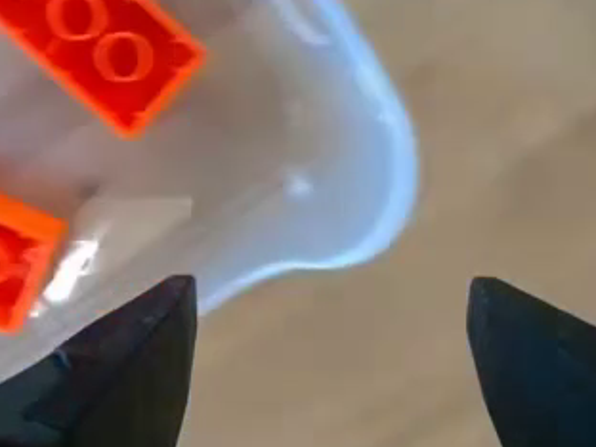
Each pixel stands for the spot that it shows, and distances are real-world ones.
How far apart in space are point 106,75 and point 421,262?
116mm

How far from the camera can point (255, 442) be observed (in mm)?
218

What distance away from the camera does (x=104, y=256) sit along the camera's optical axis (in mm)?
201

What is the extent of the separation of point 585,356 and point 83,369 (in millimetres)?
60

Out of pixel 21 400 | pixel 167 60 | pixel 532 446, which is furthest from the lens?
pixel 167 60

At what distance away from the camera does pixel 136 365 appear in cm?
7.6

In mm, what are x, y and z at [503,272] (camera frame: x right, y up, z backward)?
(70, -16, -212)

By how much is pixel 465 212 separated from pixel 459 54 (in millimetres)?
52

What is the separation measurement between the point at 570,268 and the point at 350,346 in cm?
8.0

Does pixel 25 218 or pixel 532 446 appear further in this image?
pixel 25 218

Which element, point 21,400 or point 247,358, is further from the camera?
point 247,358

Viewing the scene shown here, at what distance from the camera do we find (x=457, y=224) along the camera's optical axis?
207 millimetres

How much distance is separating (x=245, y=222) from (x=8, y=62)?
0.088 m

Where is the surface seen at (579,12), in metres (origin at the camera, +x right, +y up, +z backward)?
(0.089, 0.067, -0.194)

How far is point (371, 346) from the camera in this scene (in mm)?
214

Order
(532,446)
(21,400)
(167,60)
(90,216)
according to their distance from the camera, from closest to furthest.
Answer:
(21,400) < (532,446) < (167,60) < (90,216)

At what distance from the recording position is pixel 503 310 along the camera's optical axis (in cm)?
9.3

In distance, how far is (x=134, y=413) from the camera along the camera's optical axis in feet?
0.248

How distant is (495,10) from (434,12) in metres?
0.020

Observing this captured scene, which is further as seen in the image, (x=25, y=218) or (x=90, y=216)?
(x=90, y=216)

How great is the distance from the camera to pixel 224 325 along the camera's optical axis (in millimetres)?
209

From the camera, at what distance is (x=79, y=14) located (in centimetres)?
16.4

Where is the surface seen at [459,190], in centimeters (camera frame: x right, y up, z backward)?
(5.3, 1.1, -20.5)
